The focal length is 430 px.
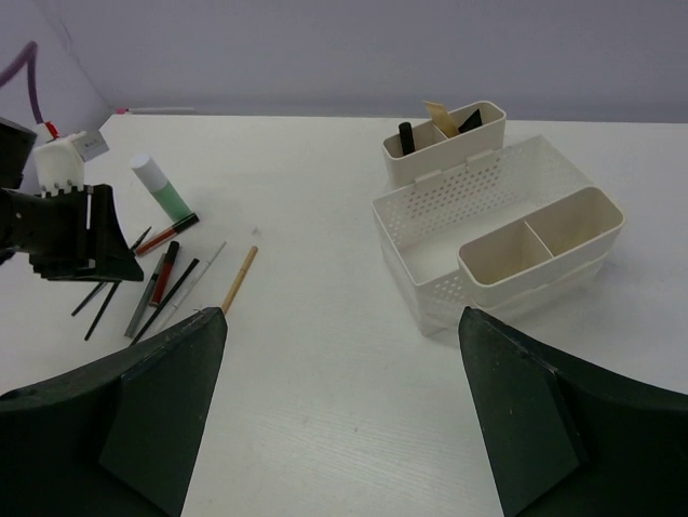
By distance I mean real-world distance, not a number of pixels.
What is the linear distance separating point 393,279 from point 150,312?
31.7 cm

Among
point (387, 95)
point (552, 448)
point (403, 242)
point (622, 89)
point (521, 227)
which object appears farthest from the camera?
point (387, 95)

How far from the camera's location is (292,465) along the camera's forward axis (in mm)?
400

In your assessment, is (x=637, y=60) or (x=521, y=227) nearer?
(x=521, y=227)

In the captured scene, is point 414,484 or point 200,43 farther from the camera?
point 200,43

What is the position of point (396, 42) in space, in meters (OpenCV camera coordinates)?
(0.077, -0.312, 0.613)

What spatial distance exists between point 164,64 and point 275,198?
15.33 inches

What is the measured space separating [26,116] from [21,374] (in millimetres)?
493

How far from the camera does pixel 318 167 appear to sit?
649mm

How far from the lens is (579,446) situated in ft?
0.24

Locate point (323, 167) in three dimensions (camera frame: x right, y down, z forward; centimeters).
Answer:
(-3.1, -13.9, 64.6)

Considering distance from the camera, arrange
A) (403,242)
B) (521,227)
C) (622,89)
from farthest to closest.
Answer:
1. (622,89)
2. (403,242)
3. (521,227)

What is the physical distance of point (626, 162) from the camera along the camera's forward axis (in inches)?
20.80

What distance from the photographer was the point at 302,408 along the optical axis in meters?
0.43

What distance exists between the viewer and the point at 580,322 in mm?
423

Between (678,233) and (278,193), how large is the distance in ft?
1.63

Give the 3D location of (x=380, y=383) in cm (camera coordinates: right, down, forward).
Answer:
(3.7, 12.6, 43.0)

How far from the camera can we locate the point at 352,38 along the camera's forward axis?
626 millimetres

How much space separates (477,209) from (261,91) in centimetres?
46.7

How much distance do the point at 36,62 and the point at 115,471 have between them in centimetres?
94.5

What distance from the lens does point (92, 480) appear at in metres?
0.07

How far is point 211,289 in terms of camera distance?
21.67 inches

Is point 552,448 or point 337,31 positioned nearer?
point 552,448
